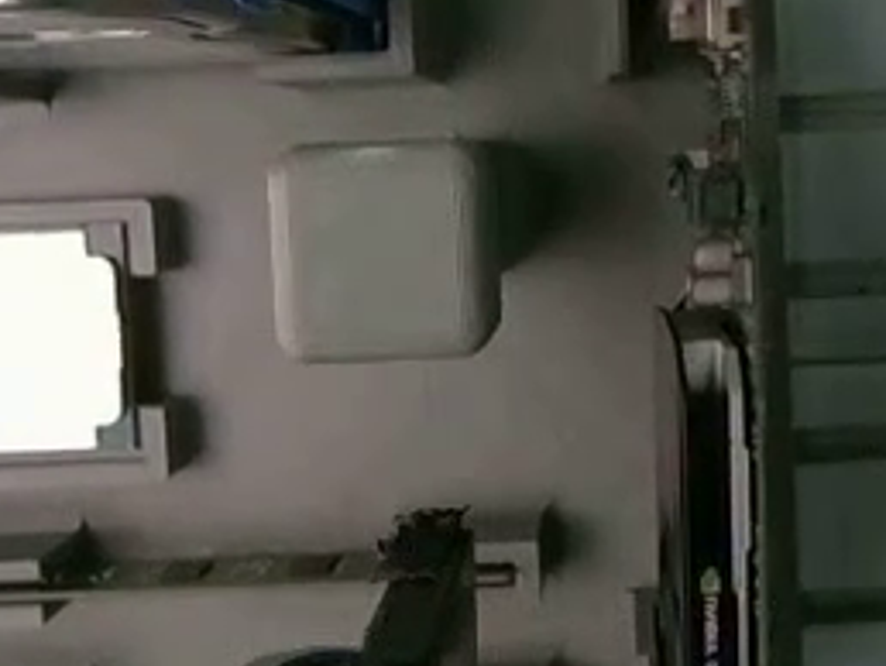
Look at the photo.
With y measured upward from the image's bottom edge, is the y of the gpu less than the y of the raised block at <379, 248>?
yes
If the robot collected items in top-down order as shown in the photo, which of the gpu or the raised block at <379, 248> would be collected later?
the gpu
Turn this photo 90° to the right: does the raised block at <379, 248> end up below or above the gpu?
above
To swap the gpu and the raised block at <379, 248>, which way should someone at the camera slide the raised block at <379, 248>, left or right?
right
